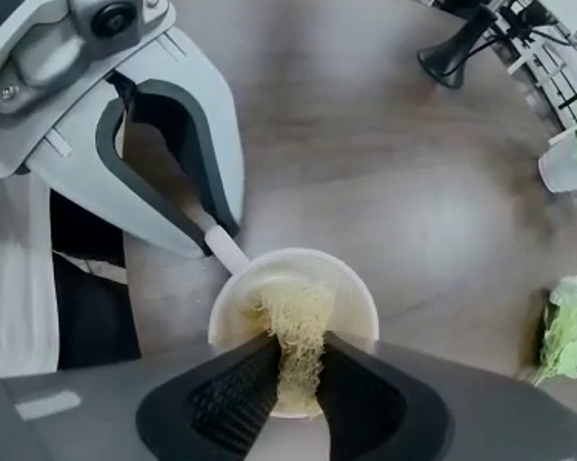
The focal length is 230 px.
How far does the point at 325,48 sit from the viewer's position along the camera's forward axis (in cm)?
27.1

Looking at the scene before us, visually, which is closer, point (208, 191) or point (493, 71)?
point (208, 191)

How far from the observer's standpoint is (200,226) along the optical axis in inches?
7.77

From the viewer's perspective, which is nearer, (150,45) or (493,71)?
(150,45)

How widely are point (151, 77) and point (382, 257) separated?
22.2cm

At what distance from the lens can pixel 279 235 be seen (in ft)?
0.678

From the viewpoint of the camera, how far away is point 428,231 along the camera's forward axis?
8.99 inches

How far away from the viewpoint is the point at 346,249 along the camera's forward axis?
8.34 inches

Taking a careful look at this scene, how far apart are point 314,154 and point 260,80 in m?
0.115

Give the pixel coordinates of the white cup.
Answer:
[351,288]

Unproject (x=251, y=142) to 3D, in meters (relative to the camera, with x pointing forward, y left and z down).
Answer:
(0.223, 0.038, -0.088)

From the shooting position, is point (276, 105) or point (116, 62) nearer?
point (116, 62)

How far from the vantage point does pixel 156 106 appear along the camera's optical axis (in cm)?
10.3

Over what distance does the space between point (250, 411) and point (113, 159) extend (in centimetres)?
11.8

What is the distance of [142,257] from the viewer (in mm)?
187

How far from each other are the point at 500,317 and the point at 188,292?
0.354 metres

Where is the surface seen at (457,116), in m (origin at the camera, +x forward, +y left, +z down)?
(0.281, -0.258, -0.175)

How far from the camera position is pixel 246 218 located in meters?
0.206
